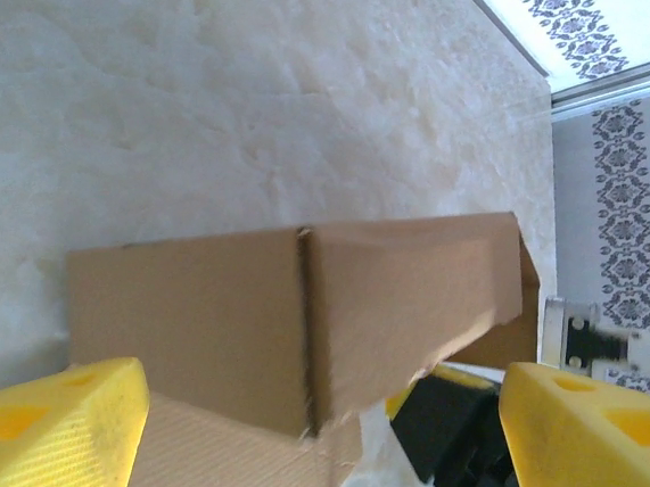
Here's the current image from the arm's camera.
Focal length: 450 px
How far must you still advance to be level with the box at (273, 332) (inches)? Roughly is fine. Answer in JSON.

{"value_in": 1}

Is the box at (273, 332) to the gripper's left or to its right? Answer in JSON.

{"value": "left"}

